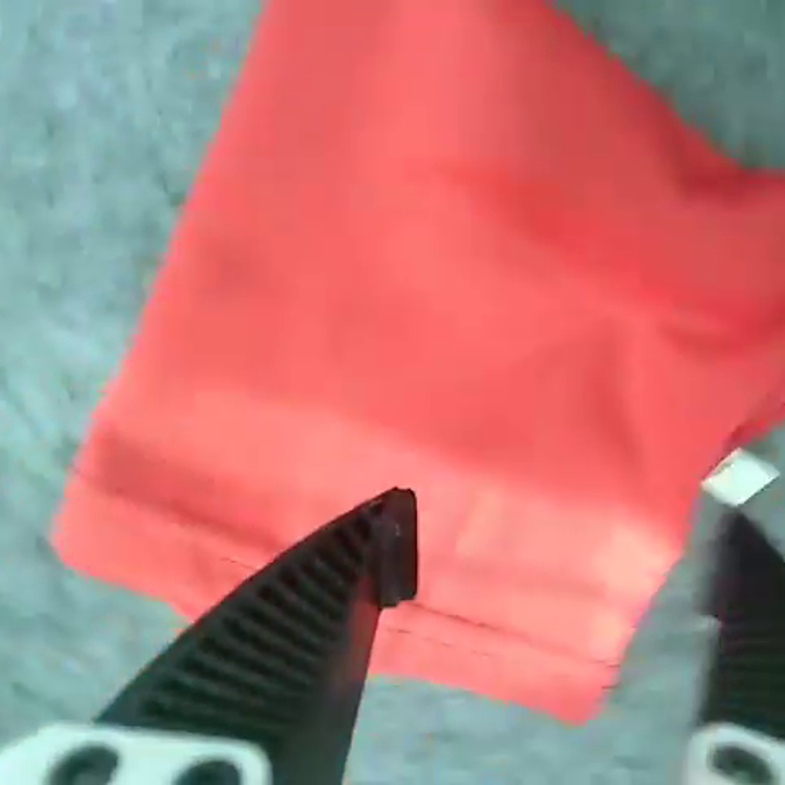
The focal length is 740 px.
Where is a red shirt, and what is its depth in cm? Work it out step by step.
Pixel: (457, 311)
Edges: (174, 229), (720, 459)
Size in the image = sqrt((720 - 174)^2 + (459 - 229)^2) = 592 px
Real size ≈ 15.2 cm
Distance from the camera = focal length * real size / size in the image = 740 * 15.2 / 592 = 19.0 cm
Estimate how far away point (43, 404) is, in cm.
20.4
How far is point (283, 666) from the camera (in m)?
0.090
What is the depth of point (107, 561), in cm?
22.0
